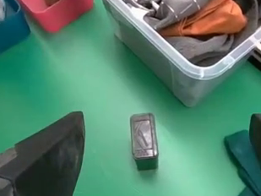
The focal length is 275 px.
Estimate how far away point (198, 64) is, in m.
0.351
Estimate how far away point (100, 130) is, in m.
0.433
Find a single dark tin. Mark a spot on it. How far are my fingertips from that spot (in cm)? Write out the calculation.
Where the fingertips would meet: pixel (169, 124), depth ~ 10.9 cm
Single dark tin: pixel (143, 140), depth ~ 33.6 cm
Ahead = object depth - fingertip depth = 33.6 - 10.9 = 22.7 cm
Right of the fingertips ~ -1.0 cm
Down from the fingertips ~ 5.9 cm
Distance = sqrt(ahead**2 + right**2 + down**2) = sqrt(22.7**2 + (-1.0)**2 + 5.9**2) = 23.5 cm
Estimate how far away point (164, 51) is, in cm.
32.0
